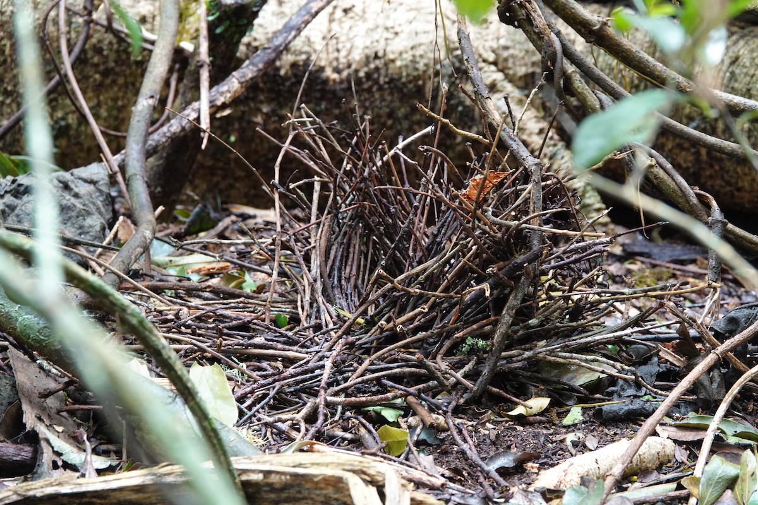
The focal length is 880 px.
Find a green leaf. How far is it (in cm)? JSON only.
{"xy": [618, 126], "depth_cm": 64.7}
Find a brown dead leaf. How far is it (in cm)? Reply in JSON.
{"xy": [484, 185], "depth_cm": 108.5}
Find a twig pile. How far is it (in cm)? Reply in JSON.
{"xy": [409, 293], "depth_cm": 115.1}
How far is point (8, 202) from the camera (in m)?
1.565
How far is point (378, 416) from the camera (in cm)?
113.5
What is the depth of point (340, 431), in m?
1.086
